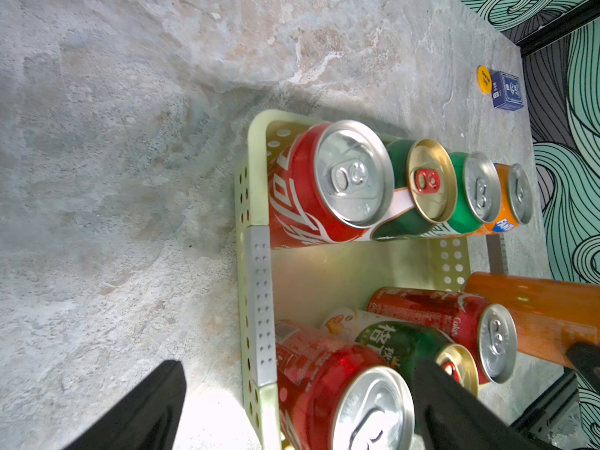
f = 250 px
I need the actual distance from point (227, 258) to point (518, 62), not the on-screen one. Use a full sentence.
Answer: Point (518, 62) lies at a distance from point (227, 258) of about 0.792 m.
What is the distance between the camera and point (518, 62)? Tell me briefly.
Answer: The distance from the camera to point (518, 62) is 0.601 m.
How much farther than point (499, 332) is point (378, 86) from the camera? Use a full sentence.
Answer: With point (499, 332) set to zero depth, point (378, 86) sits at 0.141 m.
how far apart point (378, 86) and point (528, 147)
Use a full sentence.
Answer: The actual distance between point (378, 86) and point (528, 147) is close to 0.487 m.
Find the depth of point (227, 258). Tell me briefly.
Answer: The scene depth at point (227, 258) is 0.209 m.
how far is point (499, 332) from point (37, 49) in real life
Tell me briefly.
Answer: The estimated distance from point (499, 332) to point (37, 49) is 0.372 m.
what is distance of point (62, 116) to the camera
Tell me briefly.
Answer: Measured from the camera, point (62, 116) is 0.166 m away.
